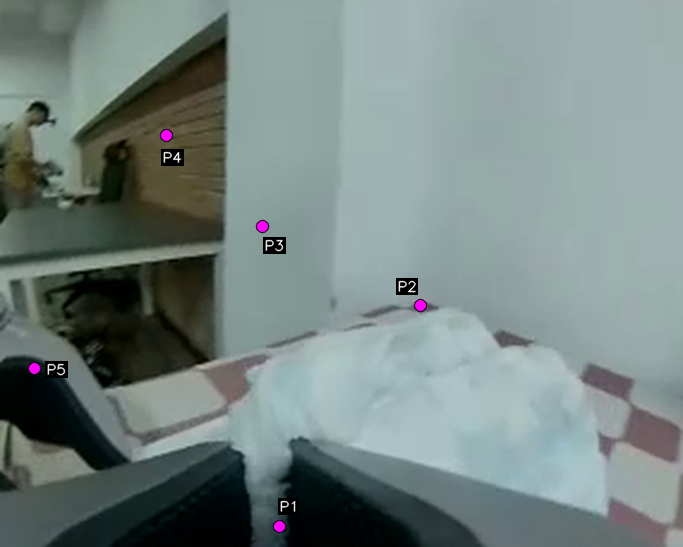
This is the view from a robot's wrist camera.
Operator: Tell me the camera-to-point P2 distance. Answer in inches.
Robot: 24.6in
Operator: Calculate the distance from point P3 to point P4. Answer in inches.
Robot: 51.4in
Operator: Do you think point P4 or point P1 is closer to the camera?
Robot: Point P1
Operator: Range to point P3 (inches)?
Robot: 30.0in
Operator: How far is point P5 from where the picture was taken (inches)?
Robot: 5.8in
